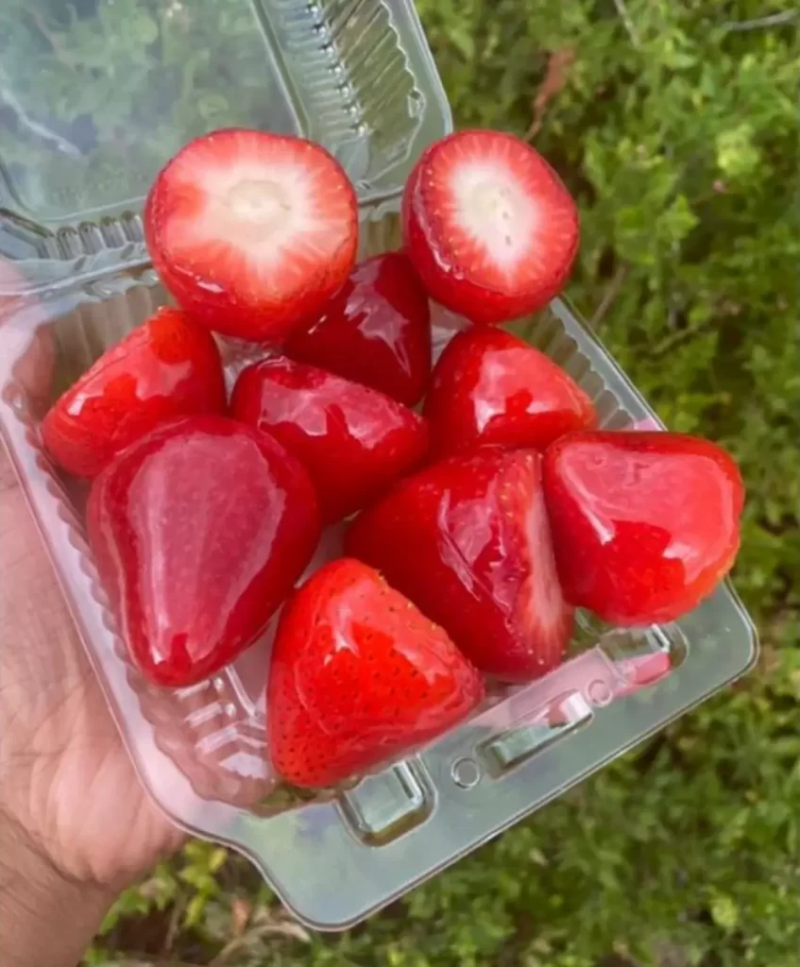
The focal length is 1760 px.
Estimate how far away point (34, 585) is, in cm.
35.3
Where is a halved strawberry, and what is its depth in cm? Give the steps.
Position in the image: (474, 559)
Edges: (416, 474), (552, 668)
Apparent size = sqrt((552 - 416)**2 + (668 - 474)**2) = 237 px
Real size ~ 4.0 cm
Distance = focal length * real size / apparent size = 1760 * 4.0 / 237 = 29.7 cm
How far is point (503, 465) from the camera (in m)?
0.302
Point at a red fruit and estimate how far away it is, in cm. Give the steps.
Position in the image: (199, 542)
Edges: (159, 684), (234, 423)
Apparent size = sqrt((234 - 159)**2 + (684 - 423)**2) = 272 px
Real size ~ 4.5 cm
Distance = focal length * real size / apparent size = 1760 * 4.5 / 272 = 29.1 cm
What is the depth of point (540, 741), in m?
0.322
